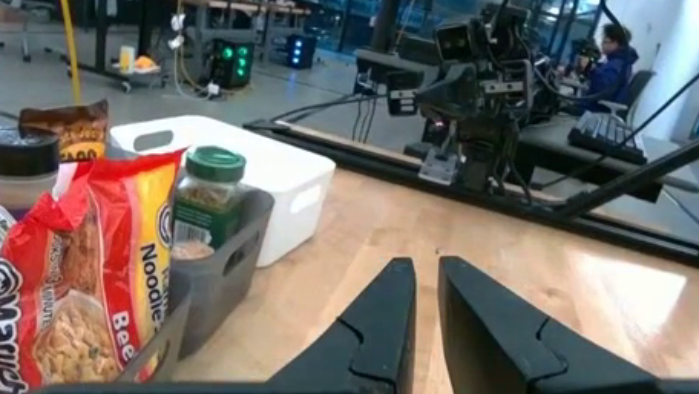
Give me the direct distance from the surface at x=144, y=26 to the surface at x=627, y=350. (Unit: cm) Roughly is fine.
460 cm.

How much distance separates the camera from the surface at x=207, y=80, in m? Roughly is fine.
4.66 m.

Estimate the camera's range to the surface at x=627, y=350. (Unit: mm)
449 mm.

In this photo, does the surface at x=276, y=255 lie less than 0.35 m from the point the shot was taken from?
No.

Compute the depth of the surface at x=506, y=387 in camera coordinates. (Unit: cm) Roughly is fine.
6 cm.

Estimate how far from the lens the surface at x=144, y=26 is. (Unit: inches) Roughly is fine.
168 in.

